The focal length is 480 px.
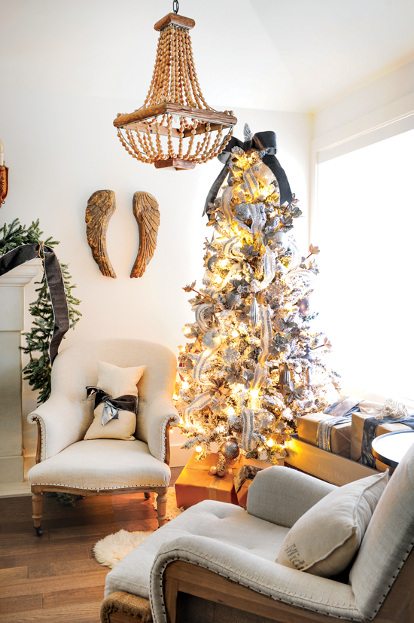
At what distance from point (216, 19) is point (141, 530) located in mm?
3131

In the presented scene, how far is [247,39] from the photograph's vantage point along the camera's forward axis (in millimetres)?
3209

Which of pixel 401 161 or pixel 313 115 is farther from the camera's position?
pixel 313 115

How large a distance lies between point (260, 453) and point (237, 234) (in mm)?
1287

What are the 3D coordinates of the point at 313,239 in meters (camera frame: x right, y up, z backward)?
(0.86, 0.58, -3.84)

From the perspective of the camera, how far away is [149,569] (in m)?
1.45

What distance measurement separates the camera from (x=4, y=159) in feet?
10.6

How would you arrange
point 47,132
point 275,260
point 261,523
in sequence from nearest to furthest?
point 261,523 < point 275,260 < point 47,132

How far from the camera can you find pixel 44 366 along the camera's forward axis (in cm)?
304

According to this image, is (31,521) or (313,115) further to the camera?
(313,115)

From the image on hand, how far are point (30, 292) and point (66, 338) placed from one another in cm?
41

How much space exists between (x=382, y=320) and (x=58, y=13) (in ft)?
9.12

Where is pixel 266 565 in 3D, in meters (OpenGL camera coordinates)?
(0.16, -0.66, -1.24)

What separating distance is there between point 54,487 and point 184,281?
176 centimetres

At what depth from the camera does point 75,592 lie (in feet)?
6.87

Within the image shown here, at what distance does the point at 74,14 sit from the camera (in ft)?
9.48

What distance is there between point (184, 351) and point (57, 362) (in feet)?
2.64

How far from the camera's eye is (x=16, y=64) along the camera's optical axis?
310 centimetres

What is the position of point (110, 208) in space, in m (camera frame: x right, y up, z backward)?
(-0.68, 0.73, -3.36)

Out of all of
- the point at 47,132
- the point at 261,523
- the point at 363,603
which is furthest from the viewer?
the point at 47,132

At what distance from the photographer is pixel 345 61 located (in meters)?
3.14

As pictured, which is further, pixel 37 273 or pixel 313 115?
pixel 313 115

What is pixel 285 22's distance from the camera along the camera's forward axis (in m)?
3.06
